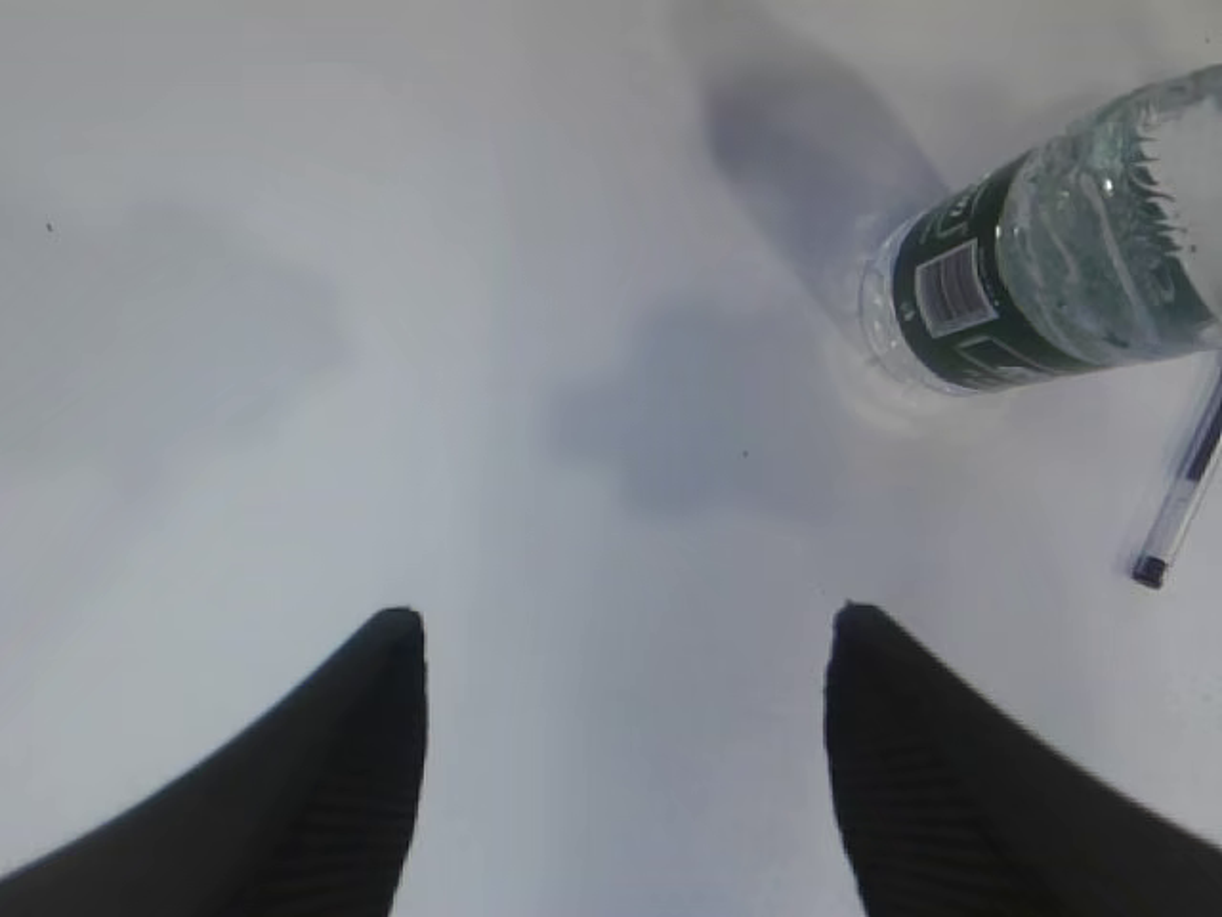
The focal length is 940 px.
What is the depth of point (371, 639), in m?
0.107
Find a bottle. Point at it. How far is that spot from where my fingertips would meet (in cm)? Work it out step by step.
Where the fingertips would meet: pixel (628, 675), depth ≈ 12.0 cm
Bottle: pixel (1075, 262), depth ≈ 20.1 cm
Forward = object depth − fingertip depth = 20.1 − 12.0 = 8.1 cm
Right of the fingertips ≈ 9.6 cm
Down from the fingertips ≈ -6.7 cm
Distance = √(forward² + right² + down²) = √(8.1² + 9.6² + (-6.7)²) = 14.2 cm
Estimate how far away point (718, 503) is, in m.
0.285
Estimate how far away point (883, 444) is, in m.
0.297
